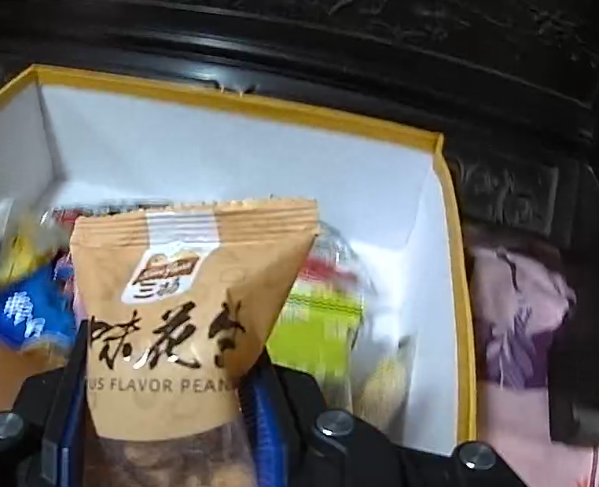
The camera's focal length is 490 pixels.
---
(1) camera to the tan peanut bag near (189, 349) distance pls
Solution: 88 mm
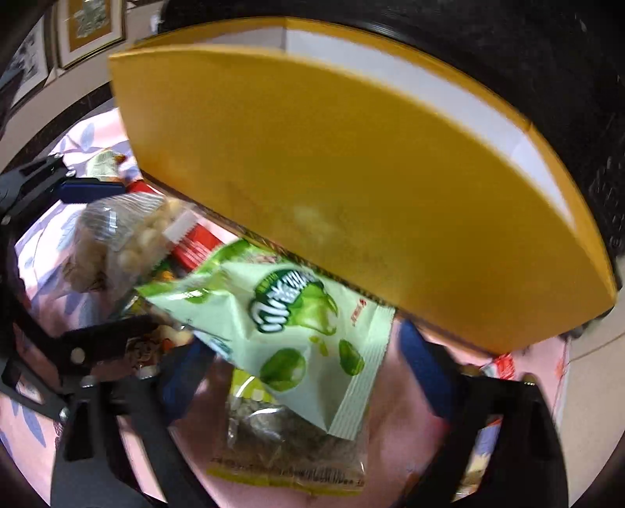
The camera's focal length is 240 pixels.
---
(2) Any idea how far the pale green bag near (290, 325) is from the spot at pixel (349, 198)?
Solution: 51 mm
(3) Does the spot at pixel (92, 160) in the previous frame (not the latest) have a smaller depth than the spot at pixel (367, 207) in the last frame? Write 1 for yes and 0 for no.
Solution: 0
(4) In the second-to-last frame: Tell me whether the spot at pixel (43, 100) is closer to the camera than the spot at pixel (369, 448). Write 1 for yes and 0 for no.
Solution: 0
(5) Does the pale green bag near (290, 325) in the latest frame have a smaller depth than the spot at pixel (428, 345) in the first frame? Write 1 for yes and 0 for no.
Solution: 1
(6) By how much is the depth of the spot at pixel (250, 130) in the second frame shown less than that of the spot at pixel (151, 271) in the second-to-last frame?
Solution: 29 mm
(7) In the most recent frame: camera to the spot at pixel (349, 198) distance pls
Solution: 80 mm
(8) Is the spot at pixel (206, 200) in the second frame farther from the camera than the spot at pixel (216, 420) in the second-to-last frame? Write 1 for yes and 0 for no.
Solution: 1
